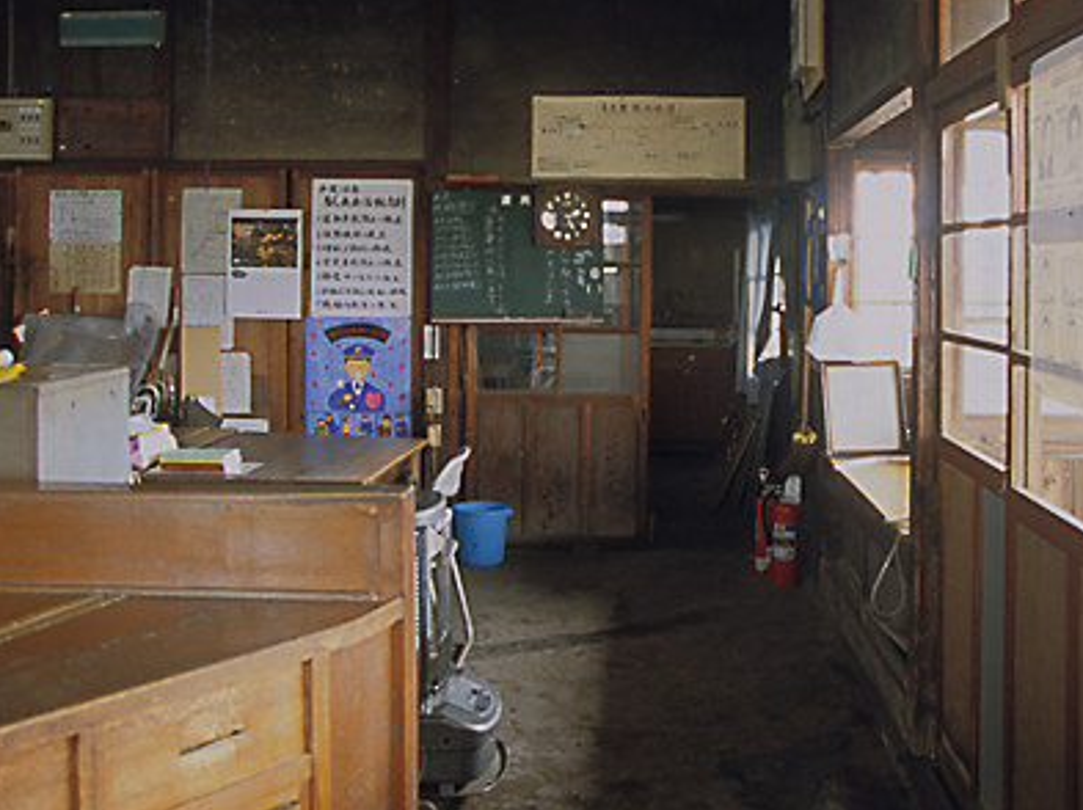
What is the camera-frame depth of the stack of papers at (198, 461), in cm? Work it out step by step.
Edges: (157, 459), (243, 463)
Actual size across the line of sight ≈ 33.8 cm
Size in the image = √((243 − 157)² + (463 − 459)²) = 86 px
Focal length ≈ 900 px
Depth = focal length × actual size / size in the image = 900 × 33.8 / 86 = 353.7 cm
